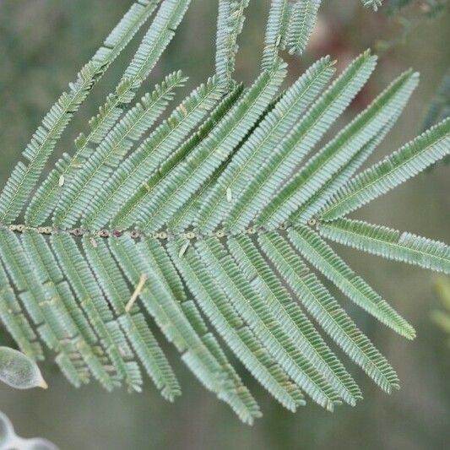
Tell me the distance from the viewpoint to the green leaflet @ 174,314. The camera is 15.1 cm from the green leaflet @ 174,314.
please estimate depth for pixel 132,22 Roughly 16.1 cm from the viewpoint.
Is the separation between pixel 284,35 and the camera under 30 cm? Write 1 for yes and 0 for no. 1
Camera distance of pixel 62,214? Roughly 15.9 cm.
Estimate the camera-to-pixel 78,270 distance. Estimated at 15.5 cm.
